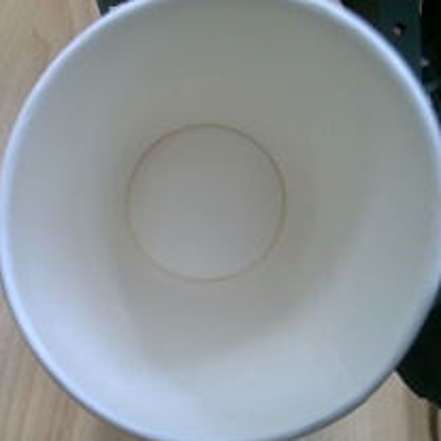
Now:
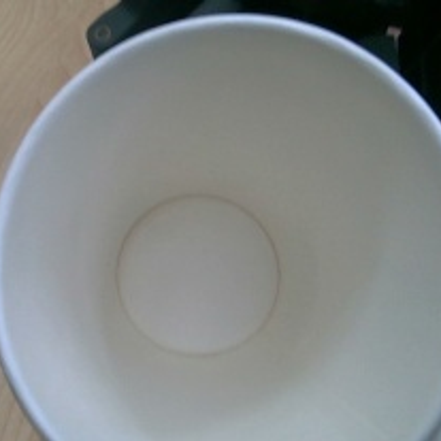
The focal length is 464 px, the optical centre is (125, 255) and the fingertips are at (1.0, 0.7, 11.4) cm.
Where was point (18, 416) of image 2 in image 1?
[44, 366]
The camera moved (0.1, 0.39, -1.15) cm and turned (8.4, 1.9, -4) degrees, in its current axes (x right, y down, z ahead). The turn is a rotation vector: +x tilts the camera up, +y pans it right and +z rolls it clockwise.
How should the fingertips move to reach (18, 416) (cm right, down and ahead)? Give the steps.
In image 1: (44, 366)
Lens distortion: small
Corrected for the turn = (44, 366) rotated by (-8.4, -1.9, 4) degrees = (13, 435)
Disparity in y = 435 - 416 = 19 px
Pixels from centre = 435 - 255 = 180 px
Depth = (focal length * move down - pixels from centre * move ahead) / disparity = (464 * 0.39 - 180 * (-1.15)) / 19 = (180.96 - (-207)) / 19 = 387.96 / 19 = 20.4 cm
Right of the camera = (x - centre x) * depth / focal length = (18 - 125) * 20.4 / 464 = -4.7 cm
Down from the camera = (y - centre y) * depth / focal length = (416 - 255) * 20.4 / 464 = 7.1 cm
From the fingertips = (right, down, depth) - fingertips = (-4.7, 7.1, 20.4) - (1.0, 0.7, 11.4) = (-5.7, 6.4, 9.0) cm
Between the fingers? no
